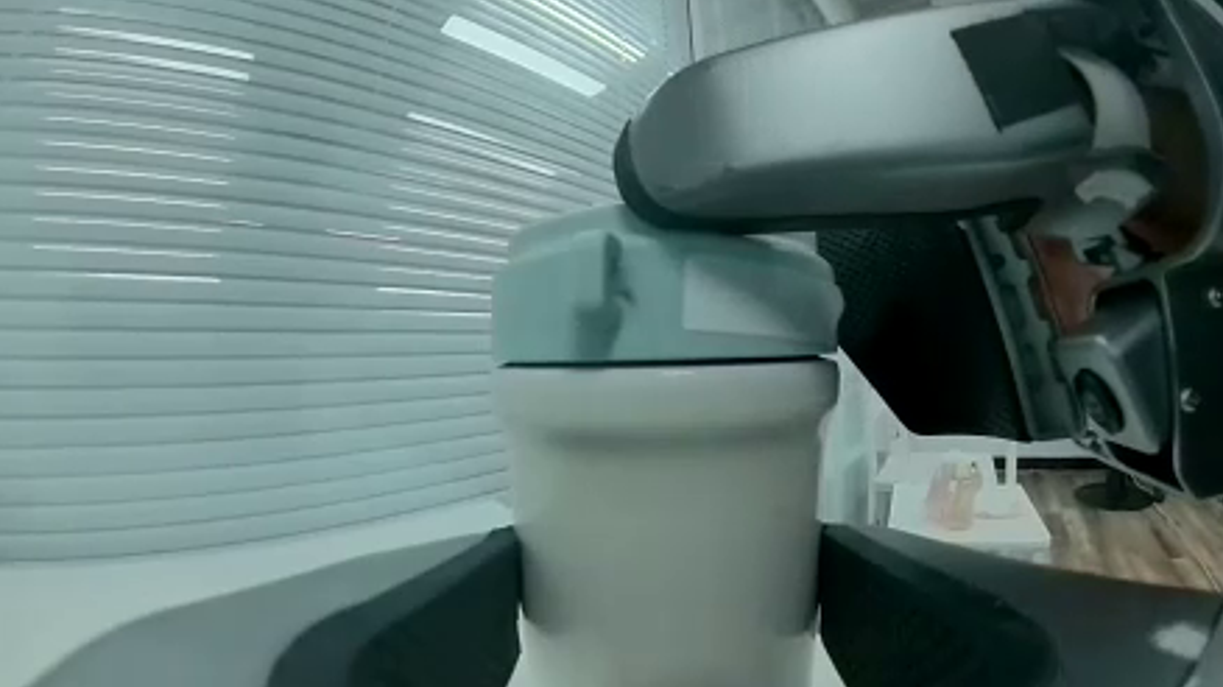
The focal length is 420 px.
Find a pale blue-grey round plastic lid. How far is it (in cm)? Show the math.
Position in the image: (665, 300)
Opposite edges: (667, 230), (667, 367)
Apparent size = 367 - 230 = 137 px
True size ≈ 2.1 cm
Distance = focal length · true size / apparent size = 420 · 2.1 / 137 = 6.4 cm
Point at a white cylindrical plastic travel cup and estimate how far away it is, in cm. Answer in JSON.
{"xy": [660, 467], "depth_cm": 6.4}
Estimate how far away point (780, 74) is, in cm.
6.0
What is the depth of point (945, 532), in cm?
86.6
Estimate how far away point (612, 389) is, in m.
0.063
